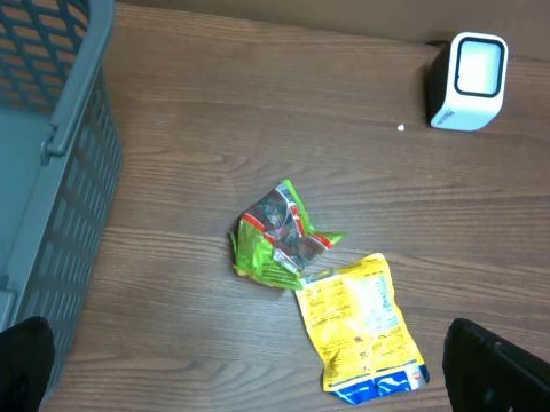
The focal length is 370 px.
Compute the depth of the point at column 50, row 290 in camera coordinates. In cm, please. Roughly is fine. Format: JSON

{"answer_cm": 29}

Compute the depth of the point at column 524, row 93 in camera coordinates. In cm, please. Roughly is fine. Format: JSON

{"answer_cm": 67}

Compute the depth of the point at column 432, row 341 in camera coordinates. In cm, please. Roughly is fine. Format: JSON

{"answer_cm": 52}

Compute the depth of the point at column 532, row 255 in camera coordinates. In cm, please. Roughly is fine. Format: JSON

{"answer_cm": 59}

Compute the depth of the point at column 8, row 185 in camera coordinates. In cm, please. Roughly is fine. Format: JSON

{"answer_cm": 46}

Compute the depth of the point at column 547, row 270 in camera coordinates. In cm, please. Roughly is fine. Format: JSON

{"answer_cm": 58}

